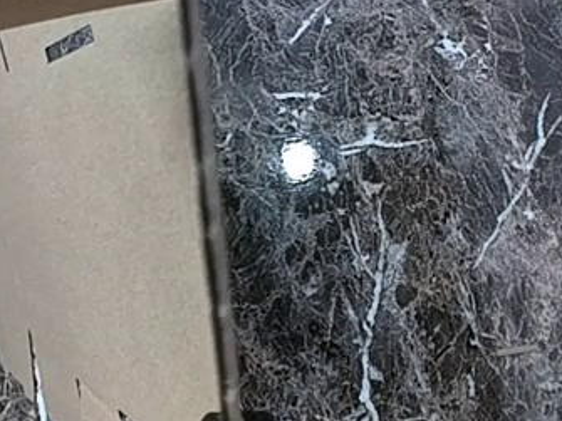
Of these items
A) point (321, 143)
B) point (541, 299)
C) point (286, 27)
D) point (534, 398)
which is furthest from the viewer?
point (286, 27)

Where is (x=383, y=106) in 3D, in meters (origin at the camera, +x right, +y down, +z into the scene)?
(0.083, -0.083, 0.455)

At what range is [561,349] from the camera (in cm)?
38.0

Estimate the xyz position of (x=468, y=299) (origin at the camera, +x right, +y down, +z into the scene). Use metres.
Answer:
(0.135, 0.065, 0.398)

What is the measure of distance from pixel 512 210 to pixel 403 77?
0.464 feet

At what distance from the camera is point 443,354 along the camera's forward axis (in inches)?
15.15

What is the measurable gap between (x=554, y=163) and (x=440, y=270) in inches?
5.28

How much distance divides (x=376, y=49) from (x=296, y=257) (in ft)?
0.637

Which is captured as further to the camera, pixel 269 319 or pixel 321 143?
pixel 321 143

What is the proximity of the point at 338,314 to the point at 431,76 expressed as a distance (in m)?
0.213

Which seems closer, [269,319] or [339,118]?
[269,319]

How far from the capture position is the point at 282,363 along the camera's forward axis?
15.29 inches

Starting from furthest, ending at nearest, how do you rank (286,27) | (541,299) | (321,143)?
(286,27) > (321,143) > (541,299)

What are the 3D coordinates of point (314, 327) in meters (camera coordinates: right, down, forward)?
(0.024, 0.082, 0.396)

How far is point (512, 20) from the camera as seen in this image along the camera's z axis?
0.481 meters

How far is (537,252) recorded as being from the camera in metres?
0.406

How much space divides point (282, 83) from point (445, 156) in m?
0.146

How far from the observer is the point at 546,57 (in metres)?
0.465

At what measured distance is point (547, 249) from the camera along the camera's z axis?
40.6 cm

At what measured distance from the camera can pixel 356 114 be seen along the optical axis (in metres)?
0.454

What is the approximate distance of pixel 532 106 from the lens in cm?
44.9

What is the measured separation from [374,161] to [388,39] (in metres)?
0.119

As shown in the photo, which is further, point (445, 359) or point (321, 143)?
point (321, 143)
